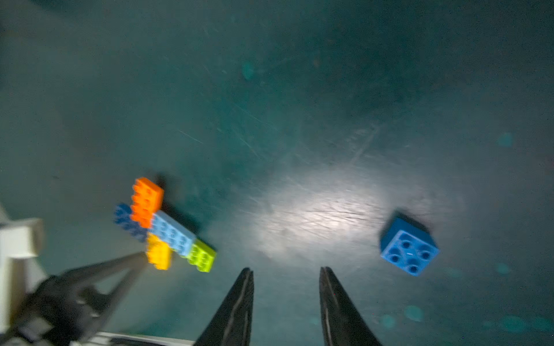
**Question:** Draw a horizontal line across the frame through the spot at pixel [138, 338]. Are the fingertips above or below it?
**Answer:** above

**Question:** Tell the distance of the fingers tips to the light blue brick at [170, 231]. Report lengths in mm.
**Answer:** 222 mm

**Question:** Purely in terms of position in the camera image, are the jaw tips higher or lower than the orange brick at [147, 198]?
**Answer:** lower

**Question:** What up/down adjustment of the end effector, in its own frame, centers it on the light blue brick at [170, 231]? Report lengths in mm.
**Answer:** 96 mm down

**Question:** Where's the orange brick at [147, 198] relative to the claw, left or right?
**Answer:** left

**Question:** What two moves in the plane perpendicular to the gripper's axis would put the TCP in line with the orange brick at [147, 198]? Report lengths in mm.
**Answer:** 177 mm left, 59 mm down

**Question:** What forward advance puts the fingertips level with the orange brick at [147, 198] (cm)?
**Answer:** 15.4 cm

